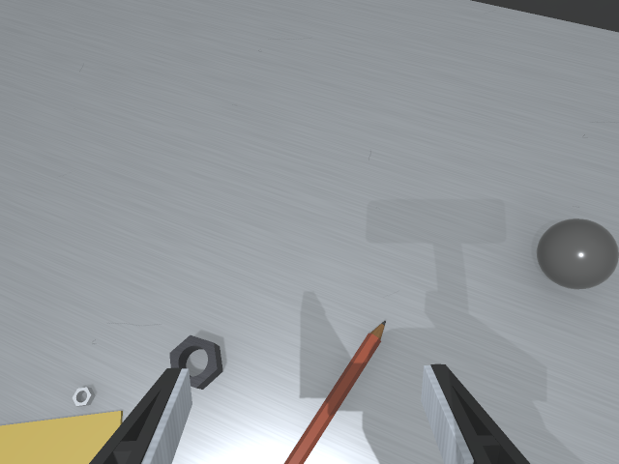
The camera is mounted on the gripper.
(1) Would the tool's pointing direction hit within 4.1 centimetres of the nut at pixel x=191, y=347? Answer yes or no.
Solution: No
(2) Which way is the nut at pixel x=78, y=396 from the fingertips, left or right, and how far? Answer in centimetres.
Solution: 13.1 centimetres to the left
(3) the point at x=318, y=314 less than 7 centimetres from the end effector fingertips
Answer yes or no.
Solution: No
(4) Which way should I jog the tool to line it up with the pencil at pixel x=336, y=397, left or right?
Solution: Right
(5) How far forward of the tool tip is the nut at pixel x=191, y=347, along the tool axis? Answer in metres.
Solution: About 0.122 metres
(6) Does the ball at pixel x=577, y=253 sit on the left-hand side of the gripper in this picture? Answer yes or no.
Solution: No
